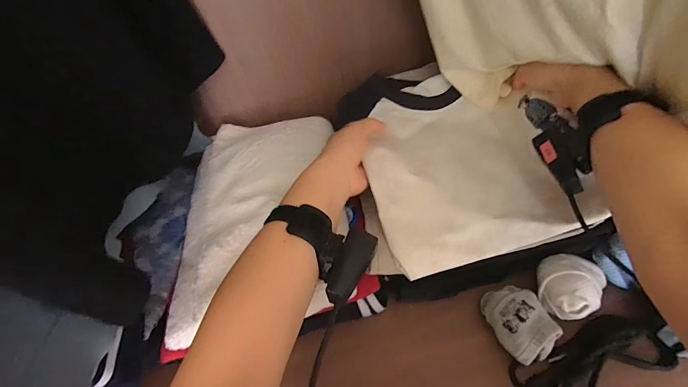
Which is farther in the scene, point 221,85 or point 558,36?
point 221,85

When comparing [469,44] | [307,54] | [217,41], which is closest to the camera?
[469,44]

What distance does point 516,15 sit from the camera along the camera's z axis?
333 millimetres

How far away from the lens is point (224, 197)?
46.6 centimetres

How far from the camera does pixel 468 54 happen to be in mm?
432

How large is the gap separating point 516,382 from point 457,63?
15.06 inches

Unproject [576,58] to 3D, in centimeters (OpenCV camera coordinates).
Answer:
(22.6, -13.1, 32.9)

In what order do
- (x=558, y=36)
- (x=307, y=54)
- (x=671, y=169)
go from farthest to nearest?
1. (x=307, y=54)
2. (x=558, y=36)
3. (x=671, y=169)

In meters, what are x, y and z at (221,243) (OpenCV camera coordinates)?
(-0.152, 0.062, 0.422)

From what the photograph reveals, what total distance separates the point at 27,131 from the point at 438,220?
1.285 ft

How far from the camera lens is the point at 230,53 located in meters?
0.515

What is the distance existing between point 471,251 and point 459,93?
0.788ft

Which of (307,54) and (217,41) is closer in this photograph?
(217,41)

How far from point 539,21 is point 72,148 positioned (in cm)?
45.5

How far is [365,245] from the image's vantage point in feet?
1.058

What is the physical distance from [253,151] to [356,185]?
20.3 centimetres

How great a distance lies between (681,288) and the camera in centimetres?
21.4

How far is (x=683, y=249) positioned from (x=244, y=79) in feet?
1.789

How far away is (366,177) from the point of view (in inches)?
16.28

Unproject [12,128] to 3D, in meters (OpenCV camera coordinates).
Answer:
(-0.259, -0.051, 0.265)

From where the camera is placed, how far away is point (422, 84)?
1.652ft

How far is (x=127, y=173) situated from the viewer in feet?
1.269

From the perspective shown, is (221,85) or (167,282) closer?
(167,282)
